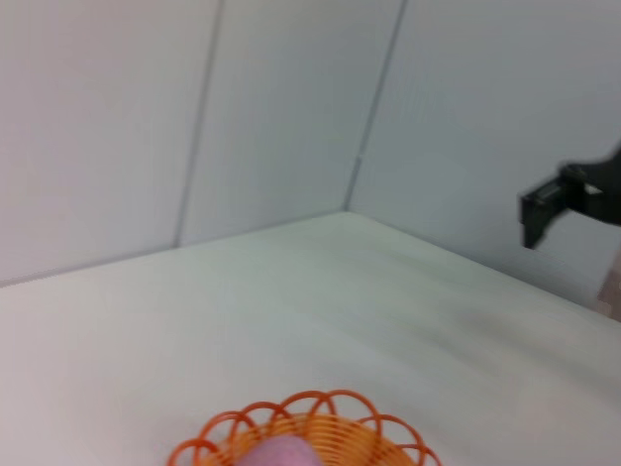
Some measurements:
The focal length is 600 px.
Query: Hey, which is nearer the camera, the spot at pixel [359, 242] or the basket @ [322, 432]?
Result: The basket @ [322, 432].
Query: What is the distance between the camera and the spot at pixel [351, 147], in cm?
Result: 87.7 cm.
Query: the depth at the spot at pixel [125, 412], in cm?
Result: 37.1 cm.
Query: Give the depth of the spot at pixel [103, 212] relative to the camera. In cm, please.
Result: 52.3 cm.
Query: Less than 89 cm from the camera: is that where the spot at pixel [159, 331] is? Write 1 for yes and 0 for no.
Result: 1
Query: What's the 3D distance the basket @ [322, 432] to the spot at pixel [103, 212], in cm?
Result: 28.0 cm.
